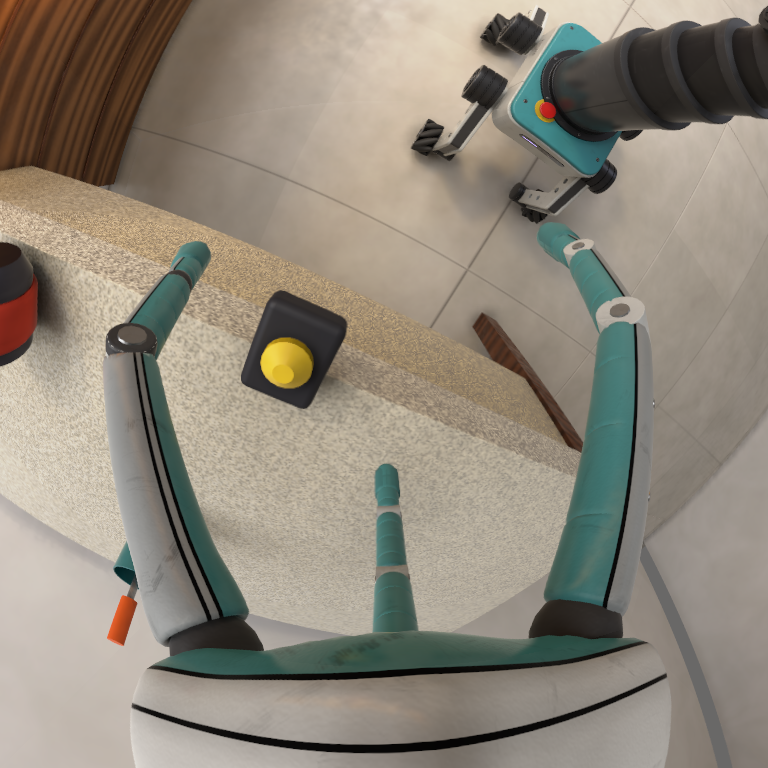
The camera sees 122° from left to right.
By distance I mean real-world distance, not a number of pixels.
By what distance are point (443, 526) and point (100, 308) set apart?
493 mm

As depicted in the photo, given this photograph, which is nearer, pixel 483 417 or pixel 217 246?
pixel 483 417

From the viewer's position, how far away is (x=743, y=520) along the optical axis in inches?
55.31

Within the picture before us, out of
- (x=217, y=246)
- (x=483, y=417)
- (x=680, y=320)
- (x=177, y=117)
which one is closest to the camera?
(x=483, y=417)

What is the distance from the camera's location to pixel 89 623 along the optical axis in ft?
1.485

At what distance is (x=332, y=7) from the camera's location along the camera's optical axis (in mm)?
597

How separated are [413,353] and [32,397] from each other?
58.5cm

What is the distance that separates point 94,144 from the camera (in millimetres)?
612

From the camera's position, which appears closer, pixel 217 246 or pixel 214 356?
pixel 214 356

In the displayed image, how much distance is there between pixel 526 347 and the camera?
1201 millimetres

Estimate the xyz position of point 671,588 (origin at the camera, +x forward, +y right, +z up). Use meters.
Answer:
(1.693, 2.050, -1.458)

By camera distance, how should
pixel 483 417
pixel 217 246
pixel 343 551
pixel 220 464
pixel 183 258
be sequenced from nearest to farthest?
pixel 183 258, pixel 220 464, pixel 483 417, pixel 343 551, pixel 217 246

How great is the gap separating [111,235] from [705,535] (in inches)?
125.31

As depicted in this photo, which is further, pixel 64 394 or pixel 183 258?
pixel 64 394

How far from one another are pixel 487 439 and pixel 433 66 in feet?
3.251

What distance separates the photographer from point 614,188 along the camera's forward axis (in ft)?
2.914

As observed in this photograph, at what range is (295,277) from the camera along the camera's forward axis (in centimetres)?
58.0

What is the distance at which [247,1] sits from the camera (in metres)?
0.553

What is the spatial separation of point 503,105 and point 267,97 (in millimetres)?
654

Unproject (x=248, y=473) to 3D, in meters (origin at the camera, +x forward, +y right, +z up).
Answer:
(0.398, -0.161, -0.106)

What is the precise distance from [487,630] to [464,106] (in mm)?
1582

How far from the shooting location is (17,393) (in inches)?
12.79

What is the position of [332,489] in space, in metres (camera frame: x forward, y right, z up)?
(0.415, -0.061, -0.126)
